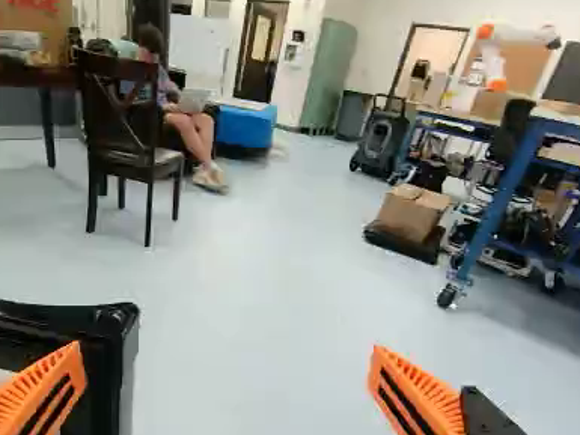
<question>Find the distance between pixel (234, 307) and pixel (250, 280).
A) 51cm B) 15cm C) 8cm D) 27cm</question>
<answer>D</answer>
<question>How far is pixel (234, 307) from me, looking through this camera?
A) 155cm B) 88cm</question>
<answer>A</answer>
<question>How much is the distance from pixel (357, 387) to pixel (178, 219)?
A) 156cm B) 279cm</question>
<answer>A</answer>
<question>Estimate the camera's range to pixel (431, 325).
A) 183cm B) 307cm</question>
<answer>A</answer>
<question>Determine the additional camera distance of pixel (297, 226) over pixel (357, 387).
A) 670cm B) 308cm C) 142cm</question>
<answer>C</answer>
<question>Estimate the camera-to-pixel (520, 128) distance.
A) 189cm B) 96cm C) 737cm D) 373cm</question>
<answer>D</answer>
